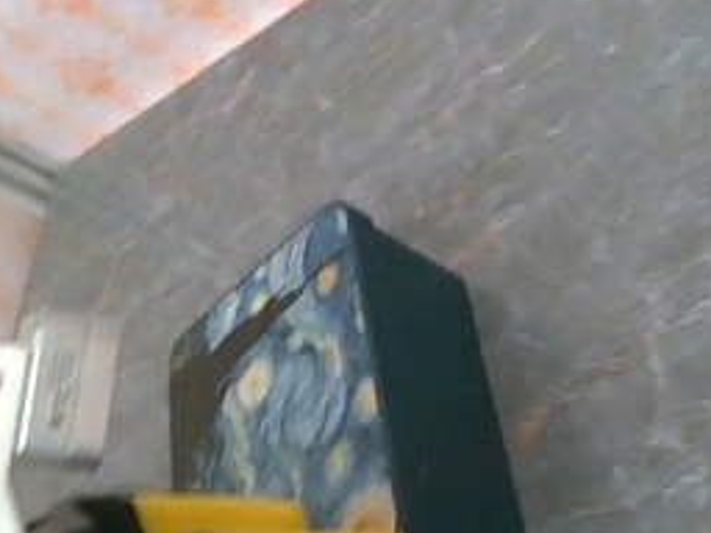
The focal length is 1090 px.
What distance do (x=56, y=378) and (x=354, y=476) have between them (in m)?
0.124

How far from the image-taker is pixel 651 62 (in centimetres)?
46.9

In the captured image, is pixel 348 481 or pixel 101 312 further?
pixel 101 312

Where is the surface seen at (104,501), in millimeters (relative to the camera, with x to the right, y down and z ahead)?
(-84, 79, 362)

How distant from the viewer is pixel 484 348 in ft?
1.548

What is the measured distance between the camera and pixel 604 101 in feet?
1.576

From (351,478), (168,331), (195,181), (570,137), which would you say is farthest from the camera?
(195,181)

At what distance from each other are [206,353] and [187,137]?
0.328 meters

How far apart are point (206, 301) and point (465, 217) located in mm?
216

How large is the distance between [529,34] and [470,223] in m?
0.102

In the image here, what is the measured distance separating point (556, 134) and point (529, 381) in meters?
0.120

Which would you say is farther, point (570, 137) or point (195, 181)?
point (195, 181)

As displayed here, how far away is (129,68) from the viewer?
87.3cm

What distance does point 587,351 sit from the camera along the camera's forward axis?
0.428 m

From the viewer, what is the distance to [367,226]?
0.454 metres

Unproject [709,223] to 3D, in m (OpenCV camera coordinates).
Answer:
(0.135, -0.016, 0.408)

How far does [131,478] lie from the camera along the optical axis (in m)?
0.656

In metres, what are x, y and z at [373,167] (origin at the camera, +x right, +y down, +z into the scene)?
(0.011, -0.052, 0.595)

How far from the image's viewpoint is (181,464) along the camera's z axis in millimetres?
480

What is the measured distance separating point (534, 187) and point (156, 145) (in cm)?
40.6

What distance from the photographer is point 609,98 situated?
1.574 feet

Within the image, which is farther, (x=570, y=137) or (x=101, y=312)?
(x=101, y=312)

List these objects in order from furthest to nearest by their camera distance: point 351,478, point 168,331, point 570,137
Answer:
point 168,331
point 570,137
point 351,478
